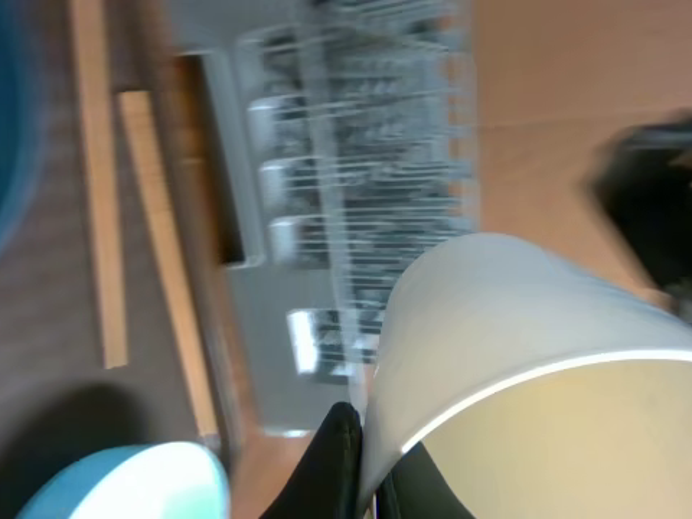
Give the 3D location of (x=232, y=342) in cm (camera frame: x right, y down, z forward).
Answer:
(-9.0, 6.6, 37.6)

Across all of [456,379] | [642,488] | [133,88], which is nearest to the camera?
[456,379]

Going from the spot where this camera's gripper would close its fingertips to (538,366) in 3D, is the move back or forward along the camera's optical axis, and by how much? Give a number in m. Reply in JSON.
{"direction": "back", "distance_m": 0.030}

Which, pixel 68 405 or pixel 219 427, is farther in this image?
pixel 219 427

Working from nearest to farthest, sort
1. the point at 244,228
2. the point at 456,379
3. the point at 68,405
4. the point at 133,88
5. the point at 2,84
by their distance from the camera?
the point at 456,379 < the point at 2,84 < the point at 68,405 < the point at 133,88 < the point at 244,228

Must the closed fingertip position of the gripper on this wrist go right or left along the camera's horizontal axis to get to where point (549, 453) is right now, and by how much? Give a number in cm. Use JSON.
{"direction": "right", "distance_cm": 5.4}

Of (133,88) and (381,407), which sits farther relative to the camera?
(133,88)

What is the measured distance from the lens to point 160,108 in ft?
0.991

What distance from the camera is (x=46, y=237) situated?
9.52 inches

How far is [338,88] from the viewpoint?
1.652ft

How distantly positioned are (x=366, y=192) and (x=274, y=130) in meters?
0.270

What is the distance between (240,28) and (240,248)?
0.148m

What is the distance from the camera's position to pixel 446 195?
0.719 meters

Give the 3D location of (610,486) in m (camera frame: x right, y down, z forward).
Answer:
(0.068, 0.058, 0.117)

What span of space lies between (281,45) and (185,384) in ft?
0.766

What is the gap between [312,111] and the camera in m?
0.295

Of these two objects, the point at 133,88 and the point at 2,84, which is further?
the point at 133,88

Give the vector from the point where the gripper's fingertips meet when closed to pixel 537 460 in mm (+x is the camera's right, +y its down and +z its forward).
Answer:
(51, 21, 31)

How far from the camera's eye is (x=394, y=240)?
0.596 m

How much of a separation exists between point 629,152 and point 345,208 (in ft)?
1.145

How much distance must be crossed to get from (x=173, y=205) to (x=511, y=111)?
69.1cm

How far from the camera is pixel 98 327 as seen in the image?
0.268m

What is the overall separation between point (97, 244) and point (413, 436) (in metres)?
0.251

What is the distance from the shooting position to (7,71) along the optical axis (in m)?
0.184

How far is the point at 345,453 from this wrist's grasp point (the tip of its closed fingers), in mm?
23

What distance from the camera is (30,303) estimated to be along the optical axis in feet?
0.770

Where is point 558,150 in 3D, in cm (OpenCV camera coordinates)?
(37.4, -19.1, 80.8)
